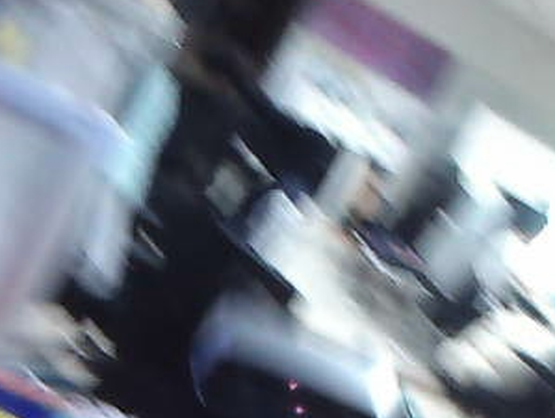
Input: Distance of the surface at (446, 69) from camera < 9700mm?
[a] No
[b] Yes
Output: [b] Yes
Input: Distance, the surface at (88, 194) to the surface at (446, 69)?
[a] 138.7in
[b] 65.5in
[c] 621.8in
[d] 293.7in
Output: [a] 138.7in
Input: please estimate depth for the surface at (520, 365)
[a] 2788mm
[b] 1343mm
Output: [a] 2788mm
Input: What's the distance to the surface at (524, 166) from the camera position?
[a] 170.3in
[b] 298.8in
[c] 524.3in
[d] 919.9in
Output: [a] 170.3in
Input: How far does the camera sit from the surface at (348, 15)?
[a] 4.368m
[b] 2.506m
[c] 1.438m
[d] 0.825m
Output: [a] 4.368m
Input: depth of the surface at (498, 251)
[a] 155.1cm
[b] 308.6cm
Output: [b] 308.6cm
